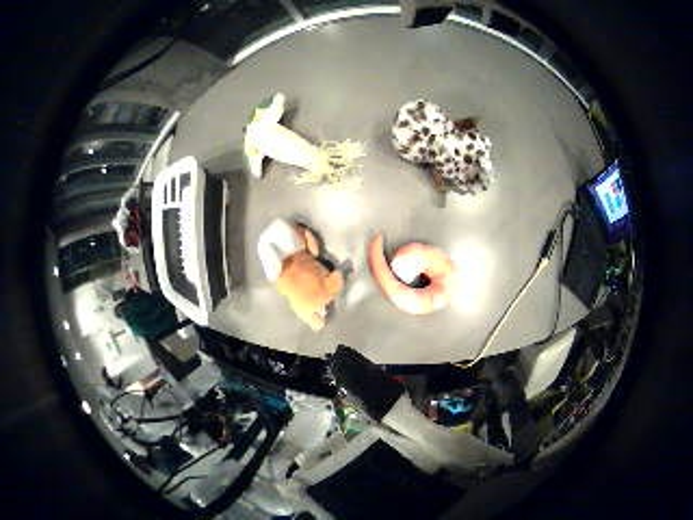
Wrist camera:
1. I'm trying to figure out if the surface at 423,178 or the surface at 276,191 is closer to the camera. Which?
The surface at 423,178
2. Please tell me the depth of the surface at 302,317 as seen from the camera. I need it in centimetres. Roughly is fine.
Around 26 centimetres
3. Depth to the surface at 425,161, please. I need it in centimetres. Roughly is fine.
Around 21 centimetres
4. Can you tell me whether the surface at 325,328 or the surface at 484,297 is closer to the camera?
The surface at 484,297
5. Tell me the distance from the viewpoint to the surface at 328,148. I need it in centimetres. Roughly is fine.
Around 24 centimetres
